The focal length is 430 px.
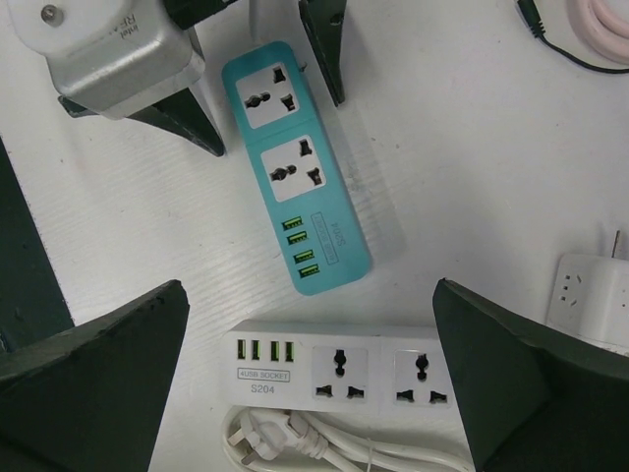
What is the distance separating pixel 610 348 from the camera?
8.26 inches

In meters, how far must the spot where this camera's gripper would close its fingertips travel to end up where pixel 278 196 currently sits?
0.124

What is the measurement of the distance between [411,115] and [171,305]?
0.210 meters

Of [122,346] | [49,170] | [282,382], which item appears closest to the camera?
[122,346]

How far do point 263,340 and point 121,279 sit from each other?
0.126 metres

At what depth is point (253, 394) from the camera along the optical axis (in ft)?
0.874

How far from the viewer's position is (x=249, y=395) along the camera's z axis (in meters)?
0.267

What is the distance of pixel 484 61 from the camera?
27.3 cm

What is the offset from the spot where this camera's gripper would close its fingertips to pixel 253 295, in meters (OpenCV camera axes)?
(-0.042, 0.024, 0.147)

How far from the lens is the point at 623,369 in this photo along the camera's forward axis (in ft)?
0.233

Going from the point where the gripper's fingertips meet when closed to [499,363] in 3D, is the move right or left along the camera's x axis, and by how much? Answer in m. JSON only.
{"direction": "right", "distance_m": 0.045}

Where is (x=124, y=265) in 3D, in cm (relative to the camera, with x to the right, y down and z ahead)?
(-14.2, 2.1, 31.3)

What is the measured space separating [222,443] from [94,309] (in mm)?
139

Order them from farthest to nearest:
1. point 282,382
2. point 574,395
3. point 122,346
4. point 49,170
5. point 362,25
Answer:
1. point 49,170
2. point 362,25
3. point 282,382
4. point 122,346
5. point 574,395

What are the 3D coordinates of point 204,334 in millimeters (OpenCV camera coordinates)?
(-79, 71, 302)

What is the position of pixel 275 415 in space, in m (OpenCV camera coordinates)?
(-0.025, 0.113, 0.264)

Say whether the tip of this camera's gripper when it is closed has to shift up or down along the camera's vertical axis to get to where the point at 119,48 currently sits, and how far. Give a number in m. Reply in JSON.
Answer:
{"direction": "up", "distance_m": 0.079}

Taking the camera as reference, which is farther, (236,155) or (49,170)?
(49,170)

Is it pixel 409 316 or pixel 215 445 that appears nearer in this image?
pixel 409 316

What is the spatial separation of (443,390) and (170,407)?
0.194m

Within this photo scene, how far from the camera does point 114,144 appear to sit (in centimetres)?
31.4

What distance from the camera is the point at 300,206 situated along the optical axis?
262mm

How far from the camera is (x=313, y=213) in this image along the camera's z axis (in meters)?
0.261

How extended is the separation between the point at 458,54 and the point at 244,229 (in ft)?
0.607

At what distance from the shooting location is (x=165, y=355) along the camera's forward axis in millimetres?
127

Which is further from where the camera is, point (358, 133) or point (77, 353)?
point (358, 133)

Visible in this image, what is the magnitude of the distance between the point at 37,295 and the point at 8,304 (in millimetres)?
28
